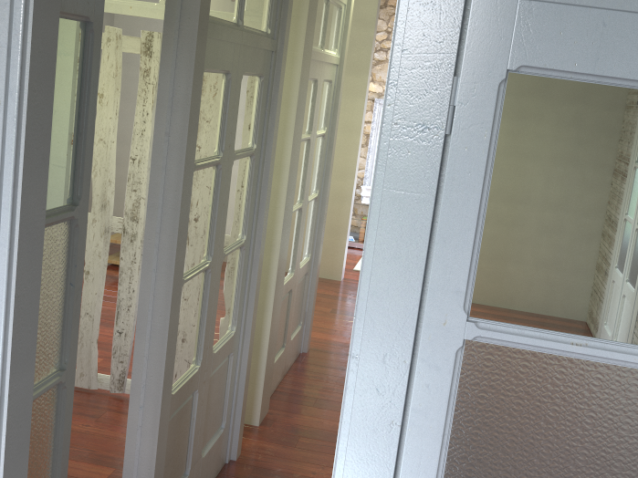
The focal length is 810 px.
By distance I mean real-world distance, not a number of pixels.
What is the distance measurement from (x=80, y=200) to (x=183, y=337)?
2721mm

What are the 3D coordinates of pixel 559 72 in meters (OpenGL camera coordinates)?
(0.41, 0.28, -1.34)

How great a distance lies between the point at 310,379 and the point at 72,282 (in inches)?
138

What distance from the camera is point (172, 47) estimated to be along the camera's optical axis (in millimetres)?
2676

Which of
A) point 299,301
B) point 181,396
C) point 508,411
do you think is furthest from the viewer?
point 299,301

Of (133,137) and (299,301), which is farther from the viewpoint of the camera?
(299,301)

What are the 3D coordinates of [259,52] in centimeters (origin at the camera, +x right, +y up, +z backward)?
(-26, 83, -357)

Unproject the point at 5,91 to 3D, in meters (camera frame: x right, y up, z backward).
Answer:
(-0.58, 0.27, -1.53)

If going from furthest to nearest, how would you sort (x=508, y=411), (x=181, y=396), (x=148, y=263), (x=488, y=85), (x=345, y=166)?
(x=345, y=166) → (x=181, y=396) → (x=148, y=263) → (x=508, y=411) → (x=488, y=85)

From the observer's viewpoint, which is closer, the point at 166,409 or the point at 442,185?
the point at 442,185

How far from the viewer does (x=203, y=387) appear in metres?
3.56

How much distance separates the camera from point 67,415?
2.18 m

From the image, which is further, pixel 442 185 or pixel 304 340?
pixel 304 340

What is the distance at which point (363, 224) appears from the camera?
980 centimetres

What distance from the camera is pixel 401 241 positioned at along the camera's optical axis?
4.69ft

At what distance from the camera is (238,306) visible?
3.94m

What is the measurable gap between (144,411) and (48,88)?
5.26 feet

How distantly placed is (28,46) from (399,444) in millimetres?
1020

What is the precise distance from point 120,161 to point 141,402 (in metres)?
5.75

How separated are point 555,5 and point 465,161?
300 millimetres

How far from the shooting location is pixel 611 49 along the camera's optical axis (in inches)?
51.7

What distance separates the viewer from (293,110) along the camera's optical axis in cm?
430

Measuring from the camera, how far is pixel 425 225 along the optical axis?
1415 millimetres
